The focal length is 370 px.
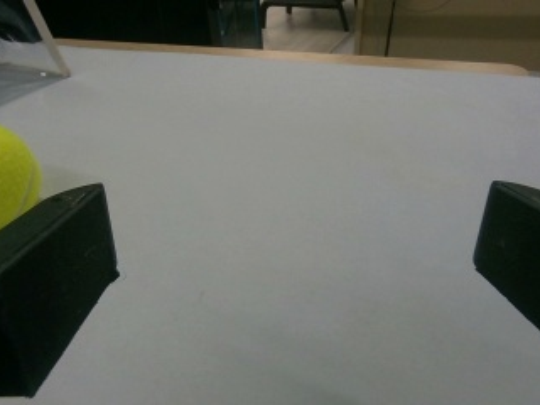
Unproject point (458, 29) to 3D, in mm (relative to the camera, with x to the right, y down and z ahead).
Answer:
(618, -569, 1201)

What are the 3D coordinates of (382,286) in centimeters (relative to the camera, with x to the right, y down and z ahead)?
(5.1, 3.8, 16.8)

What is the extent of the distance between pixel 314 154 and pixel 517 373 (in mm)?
174

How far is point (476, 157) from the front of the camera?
9.55 inches

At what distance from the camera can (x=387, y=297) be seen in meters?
0.163

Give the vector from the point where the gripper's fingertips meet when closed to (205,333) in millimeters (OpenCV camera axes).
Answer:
(-36, 49, 44)

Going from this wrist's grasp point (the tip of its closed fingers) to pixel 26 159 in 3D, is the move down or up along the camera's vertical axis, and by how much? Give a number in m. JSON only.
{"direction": "up", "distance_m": 0.032}

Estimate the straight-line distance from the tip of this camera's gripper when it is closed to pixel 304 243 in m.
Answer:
0.084

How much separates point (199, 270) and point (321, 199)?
84mm

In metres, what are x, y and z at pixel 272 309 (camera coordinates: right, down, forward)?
(0.001, 0.048, 0.163)

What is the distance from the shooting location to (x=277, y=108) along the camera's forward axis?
13.02 inches

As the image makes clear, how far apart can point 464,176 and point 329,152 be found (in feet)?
0.290

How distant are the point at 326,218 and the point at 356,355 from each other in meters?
0.083

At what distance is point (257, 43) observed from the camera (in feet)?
5.944

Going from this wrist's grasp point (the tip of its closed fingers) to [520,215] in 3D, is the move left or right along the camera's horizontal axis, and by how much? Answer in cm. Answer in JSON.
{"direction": "right", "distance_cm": 4.5}

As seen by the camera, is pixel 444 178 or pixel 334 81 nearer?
pixel 444 178

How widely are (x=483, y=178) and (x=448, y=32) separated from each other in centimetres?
122.9

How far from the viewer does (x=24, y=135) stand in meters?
0.327

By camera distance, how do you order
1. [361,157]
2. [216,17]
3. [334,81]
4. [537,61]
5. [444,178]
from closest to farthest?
1. [444,178]
2. [361,157]
3. [334,81]
4. [537,61]
5. [216,17]

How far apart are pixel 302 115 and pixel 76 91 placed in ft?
0.866

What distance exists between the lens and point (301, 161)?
0.258 metres

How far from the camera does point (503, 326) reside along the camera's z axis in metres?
0.147

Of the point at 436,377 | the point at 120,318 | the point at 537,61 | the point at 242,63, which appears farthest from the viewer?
the point at 537,61

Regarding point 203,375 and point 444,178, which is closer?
point 203,375

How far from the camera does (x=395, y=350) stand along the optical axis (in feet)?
0.471

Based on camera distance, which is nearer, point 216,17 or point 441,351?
point 441,351

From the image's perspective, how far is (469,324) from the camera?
0.489 ft
